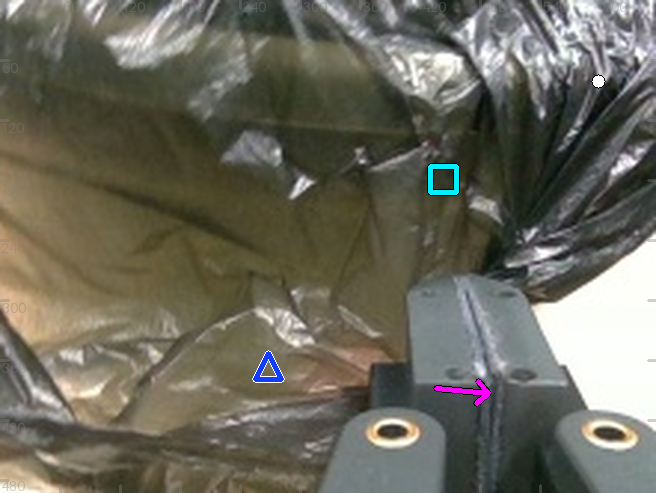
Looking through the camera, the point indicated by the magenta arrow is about 79 millimetres away.
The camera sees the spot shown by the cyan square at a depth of 123 millimetres.
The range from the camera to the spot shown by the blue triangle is 133 millimetres.
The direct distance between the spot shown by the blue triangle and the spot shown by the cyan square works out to 52 millimetres.
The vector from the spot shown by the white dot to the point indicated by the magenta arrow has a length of 71 millimetres.
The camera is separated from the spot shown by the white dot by 118 millimetres.
